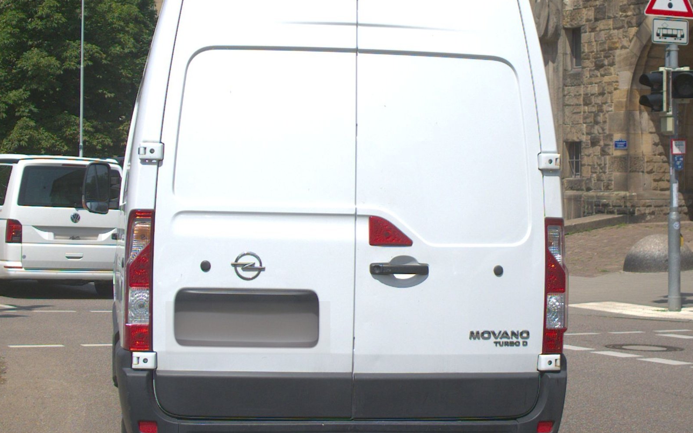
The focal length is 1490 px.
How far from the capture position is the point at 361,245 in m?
6.27

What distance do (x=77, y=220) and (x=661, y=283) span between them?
383 inches

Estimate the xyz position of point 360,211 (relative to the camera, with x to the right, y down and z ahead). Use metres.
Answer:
(0.06, -0.02, 6.28)

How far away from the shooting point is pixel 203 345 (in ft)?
20.7

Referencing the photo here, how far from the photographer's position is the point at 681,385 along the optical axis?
1209 cm

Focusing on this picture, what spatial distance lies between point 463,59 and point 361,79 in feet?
1.51

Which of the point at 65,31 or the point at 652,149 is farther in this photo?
the point at 65,31

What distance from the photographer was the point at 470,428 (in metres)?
6.47

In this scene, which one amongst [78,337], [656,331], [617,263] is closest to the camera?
[78,337]

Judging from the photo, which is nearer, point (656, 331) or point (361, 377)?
point (361, 377)

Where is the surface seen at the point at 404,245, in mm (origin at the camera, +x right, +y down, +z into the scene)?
(245, 122, 6318)

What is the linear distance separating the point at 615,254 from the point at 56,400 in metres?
20.8

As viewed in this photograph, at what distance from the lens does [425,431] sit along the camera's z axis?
627 centimetres

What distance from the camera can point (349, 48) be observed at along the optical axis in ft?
20.8

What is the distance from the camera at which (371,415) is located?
6.26m

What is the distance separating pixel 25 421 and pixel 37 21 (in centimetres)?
4496

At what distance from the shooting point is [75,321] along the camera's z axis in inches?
635

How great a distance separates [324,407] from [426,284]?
67cm

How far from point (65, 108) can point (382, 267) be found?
48.2 m

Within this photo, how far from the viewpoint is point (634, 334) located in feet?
54.9

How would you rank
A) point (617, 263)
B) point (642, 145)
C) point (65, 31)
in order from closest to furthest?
1. point (617, 263)
2. point (642, 145)
3. point (65, 31)

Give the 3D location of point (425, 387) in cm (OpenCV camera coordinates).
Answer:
(33, 72, 633)

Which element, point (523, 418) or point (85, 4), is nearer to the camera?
point (523, 418)
